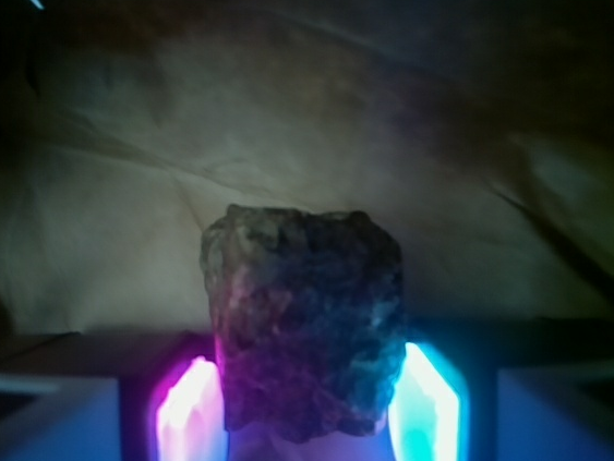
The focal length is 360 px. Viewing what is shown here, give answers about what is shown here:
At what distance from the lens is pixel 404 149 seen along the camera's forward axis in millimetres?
73

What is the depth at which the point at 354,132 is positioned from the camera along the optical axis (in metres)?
0.073

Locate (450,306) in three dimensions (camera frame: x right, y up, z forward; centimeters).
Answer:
(2.8, -1.5, 7.0)

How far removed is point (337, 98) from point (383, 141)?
0.041 feet

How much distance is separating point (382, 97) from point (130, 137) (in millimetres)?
52

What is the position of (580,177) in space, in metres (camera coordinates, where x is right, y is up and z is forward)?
(0.057, 0.011, 0.073)

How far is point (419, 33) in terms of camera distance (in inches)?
2.78

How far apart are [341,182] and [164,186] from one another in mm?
36

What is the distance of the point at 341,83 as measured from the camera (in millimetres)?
71

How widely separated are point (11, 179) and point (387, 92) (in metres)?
0.080

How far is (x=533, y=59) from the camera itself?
0.235 ft

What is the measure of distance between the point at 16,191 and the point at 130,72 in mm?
34

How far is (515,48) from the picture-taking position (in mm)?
71

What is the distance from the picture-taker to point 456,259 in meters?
0.071

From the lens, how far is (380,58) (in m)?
0.071

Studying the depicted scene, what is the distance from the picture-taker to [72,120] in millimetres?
71

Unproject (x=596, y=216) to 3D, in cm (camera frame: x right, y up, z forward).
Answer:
(6.0, 0.3, 7.2)
